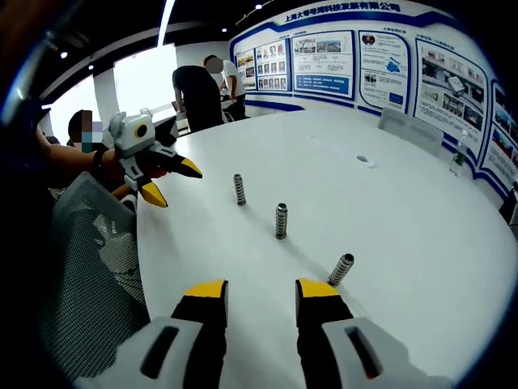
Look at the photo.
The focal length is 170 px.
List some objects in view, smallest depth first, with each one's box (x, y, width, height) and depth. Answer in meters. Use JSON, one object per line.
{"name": "metal spring", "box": [328, 254, 26, 33], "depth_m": 0.147}
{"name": "metal spring", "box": [276, 203, 11, 36], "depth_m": 0.214}
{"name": "metal spring", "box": [233, 174, 13, 32], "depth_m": 0.288}
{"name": "wall poster", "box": [256, 40, 33, 51], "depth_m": 2.463}
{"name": "wall poster", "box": [236, 49, 20, 41], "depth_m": 3.026}

